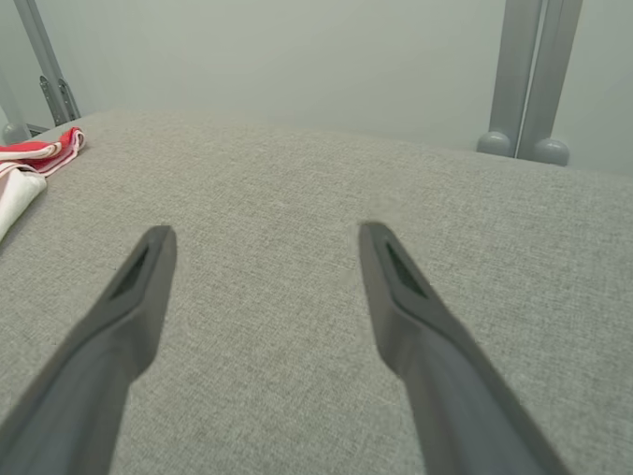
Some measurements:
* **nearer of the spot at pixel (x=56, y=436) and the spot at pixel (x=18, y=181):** the spot at pixel (x=56, y=436)
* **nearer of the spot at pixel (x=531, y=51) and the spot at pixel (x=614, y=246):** the spot at pixel (x=614, y=246)
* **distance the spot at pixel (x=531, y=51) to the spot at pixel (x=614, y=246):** 15.1 in
